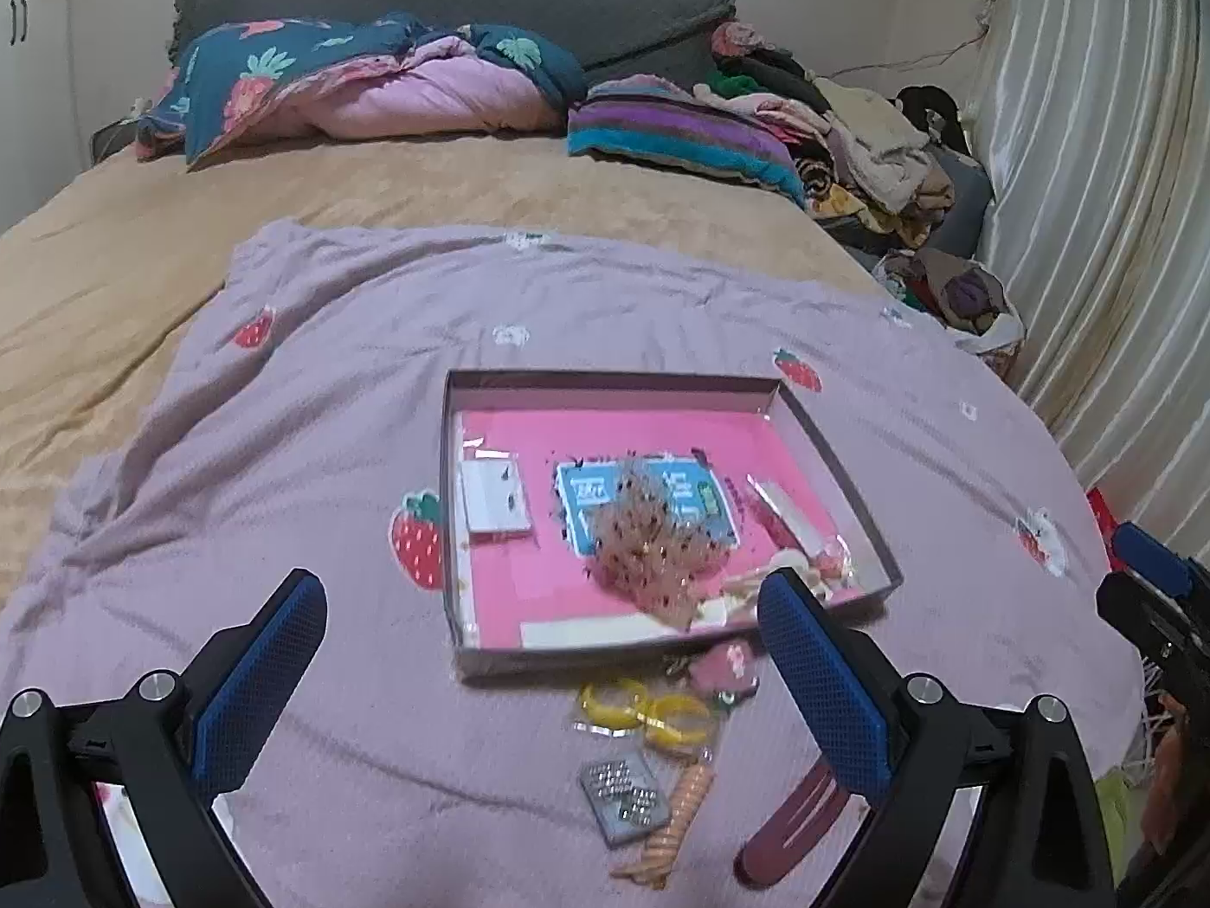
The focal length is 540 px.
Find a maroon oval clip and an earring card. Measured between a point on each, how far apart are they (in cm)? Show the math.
Maroon oval clip: pixel (795, 819), depth ≈ 20.4 cm
Earring card: pixel (494, 496), depth ≈ 35.3 cm
Offset in the image plane ≈ 23.3 cm
Depth offset = 35.3 − 20.4 = 14.9 cm
Straight-line distance = √(offset in the image plane² + depth offset²) = √(23.3² + 14.9²) = 27.7 cm
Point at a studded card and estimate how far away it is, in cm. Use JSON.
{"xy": [622, 788], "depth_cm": 21.8}
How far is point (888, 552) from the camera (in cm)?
32.0
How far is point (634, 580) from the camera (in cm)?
31.3
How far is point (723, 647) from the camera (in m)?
0.268
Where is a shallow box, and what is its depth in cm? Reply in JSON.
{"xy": [631, 383], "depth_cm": 44.1}
